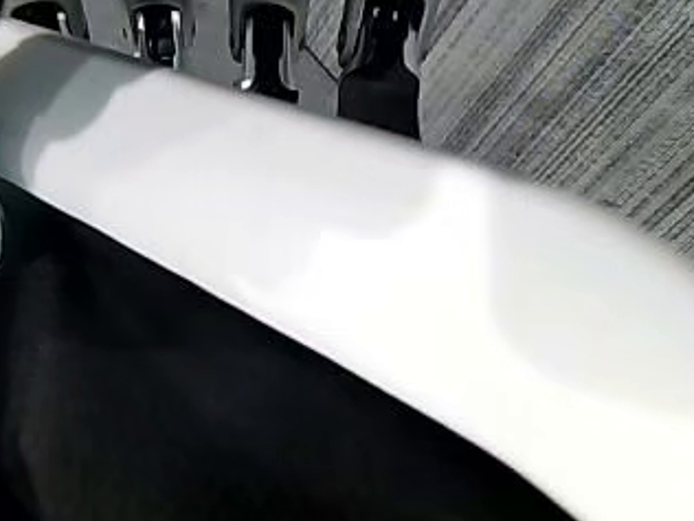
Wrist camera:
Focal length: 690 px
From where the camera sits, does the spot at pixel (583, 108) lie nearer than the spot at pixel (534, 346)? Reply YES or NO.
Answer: NO
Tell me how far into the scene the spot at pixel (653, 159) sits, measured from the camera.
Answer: I'd say 71.9 centimeters.
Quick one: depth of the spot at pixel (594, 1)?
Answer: I'd say 76.5 centimeters.
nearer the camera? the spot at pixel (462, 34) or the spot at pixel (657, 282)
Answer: It's the spot at pixel (657, 282).
